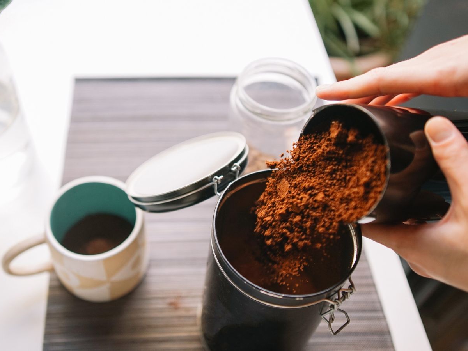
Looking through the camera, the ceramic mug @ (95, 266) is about 45.9 cm away.
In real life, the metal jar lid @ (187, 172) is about 10.1 cm long.
